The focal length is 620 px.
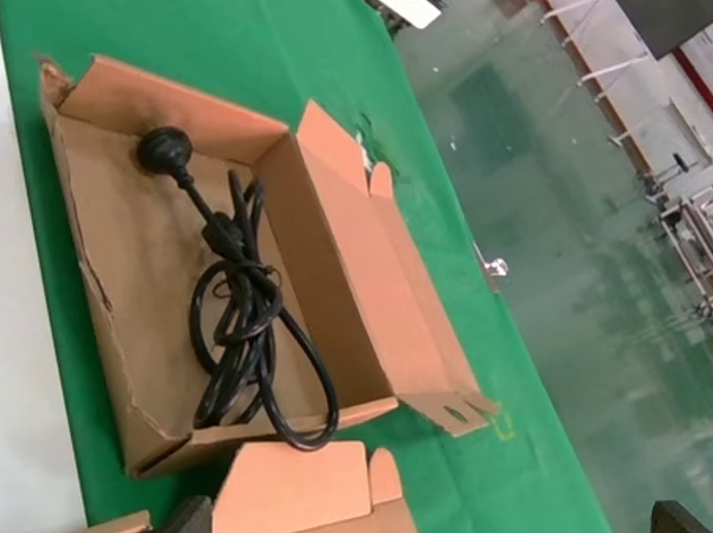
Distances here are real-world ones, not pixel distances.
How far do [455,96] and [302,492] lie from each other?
3929 mm

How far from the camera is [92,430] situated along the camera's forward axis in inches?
12.70

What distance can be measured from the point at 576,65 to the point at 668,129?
1314 mm

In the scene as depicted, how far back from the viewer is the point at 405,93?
2.993 feet

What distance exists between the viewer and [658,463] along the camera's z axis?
3.41m

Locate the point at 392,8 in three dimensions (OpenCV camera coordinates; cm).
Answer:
(17.7, -125.6, 295.5)

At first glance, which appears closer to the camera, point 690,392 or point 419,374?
point 419,374

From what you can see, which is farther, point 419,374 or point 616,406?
point 616,406

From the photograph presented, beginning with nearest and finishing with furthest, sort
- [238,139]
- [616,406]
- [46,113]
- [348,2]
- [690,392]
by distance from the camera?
[46,113]
[238,139]
[348,2]
[616,406]
[690,392]

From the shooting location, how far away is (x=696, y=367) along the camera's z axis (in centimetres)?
501.0

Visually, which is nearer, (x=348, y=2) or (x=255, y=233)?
(x=255, y=233)

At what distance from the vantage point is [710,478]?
3908 mm

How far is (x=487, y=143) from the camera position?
4.03m

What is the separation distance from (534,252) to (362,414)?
3435 millimetres

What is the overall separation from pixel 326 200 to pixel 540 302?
3.01 metres

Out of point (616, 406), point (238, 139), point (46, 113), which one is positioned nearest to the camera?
point (46, 113)

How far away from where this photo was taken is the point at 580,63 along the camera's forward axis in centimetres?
699.9

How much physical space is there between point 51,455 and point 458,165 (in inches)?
130.16

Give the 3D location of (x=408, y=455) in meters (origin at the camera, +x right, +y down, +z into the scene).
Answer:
(0.042, 0.152, 0.500)

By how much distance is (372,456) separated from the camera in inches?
17.35

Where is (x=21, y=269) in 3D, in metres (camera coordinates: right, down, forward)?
(-0.178, 0.001, 0.338)

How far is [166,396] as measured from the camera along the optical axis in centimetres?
36.0

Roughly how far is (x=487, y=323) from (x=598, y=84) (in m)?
7.07
